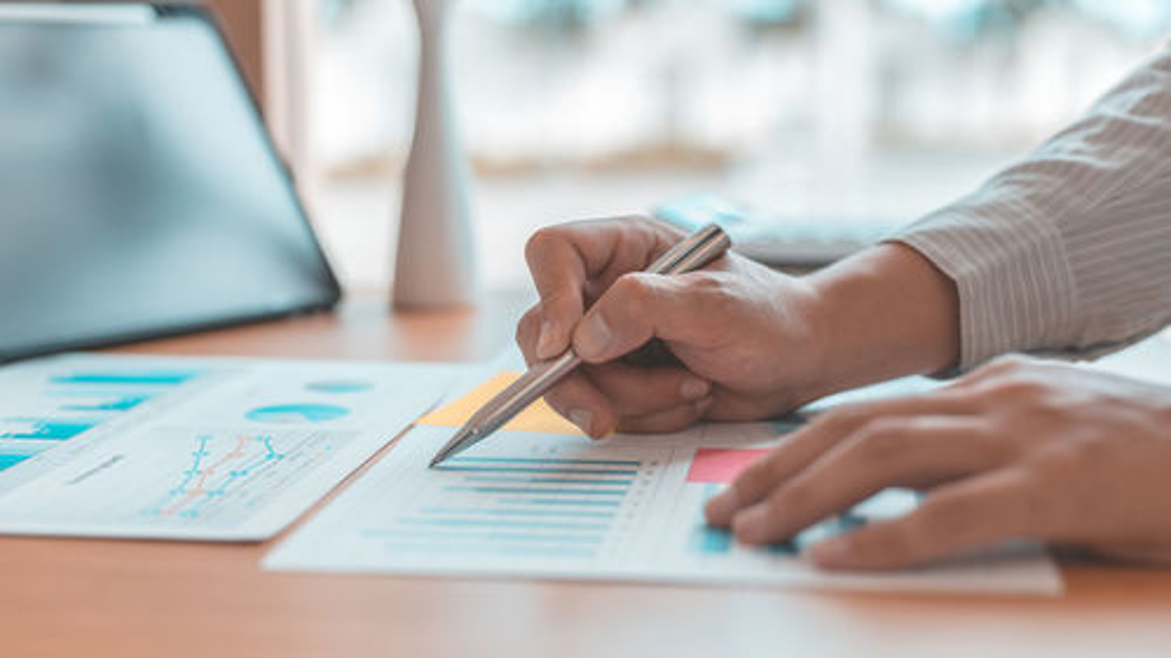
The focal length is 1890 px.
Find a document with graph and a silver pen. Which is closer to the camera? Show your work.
Document with graph: at (596, 513), depth ≈ 66.1 cm
Silver pen: at (570, 359), depth ≈ 75.3 cm
Depths: 66.1 < 75.3
Closer to the camera: document with graph
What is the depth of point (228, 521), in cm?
66.3
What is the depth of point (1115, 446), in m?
0.616
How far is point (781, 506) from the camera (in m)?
0.624
